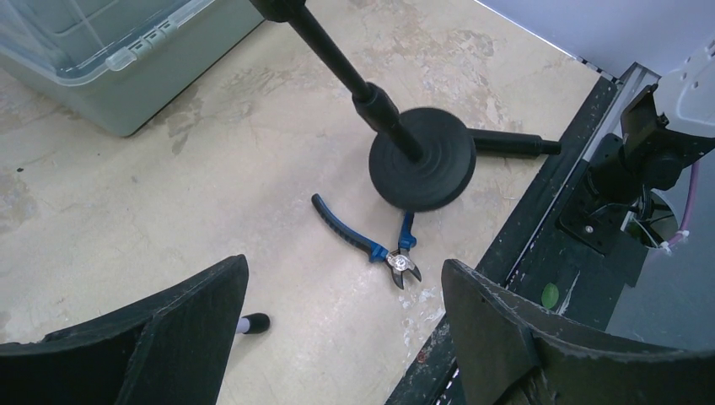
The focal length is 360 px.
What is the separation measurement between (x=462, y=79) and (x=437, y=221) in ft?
0.832

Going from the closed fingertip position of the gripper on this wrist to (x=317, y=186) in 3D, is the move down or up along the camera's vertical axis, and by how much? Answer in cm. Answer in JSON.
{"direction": "up", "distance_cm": 4.6}

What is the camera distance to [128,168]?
425 millimetres

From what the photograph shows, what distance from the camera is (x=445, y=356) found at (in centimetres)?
37.4

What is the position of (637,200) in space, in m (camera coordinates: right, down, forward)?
(0.360, -0.005, 0.470)

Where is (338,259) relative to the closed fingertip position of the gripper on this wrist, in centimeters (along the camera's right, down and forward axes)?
(-1.9, 3.7, 25.8)

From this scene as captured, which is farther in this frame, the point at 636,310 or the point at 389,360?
the point at 636,310

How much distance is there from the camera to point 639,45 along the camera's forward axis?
60.2cm

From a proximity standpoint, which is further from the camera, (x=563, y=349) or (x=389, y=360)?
(x=389, y=360)

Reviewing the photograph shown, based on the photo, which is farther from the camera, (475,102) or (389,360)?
(475,102)

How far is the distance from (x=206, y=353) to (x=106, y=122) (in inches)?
16.04

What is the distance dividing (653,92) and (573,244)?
0.185m

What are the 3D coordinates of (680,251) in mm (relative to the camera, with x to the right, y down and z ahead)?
(407, 61, 459)

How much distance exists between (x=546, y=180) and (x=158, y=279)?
1.605 ft

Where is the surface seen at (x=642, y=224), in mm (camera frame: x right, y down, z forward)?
(367, 26, 471)

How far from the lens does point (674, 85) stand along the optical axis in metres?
0.345

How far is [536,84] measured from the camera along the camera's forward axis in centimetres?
58.0

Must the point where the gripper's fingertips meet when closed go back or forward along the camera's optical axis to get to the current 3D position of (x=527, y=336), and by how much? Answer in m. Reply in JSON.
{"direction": "back", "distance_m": 0.074}

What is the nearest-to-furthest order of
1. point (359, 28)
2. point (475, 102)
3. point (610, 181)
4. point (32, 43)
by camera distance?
point (32, 43), point (610, 181), point (475, 102), point (359, 28)

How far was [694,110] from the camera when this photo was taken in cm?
33.0

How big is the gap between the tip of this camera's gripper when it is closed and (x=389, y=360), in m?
0.257

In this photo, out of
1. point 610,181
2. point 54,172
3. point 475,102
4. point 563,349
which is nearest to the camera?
point 563,349

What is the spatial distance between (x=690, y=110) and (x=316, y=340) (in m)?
0.416

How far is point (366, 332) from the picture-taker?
0.375 metres

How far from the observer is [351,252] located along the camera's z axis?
41.2cm

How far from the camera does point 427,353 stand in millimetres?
373

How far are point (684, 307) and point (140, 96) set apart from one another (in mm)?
678
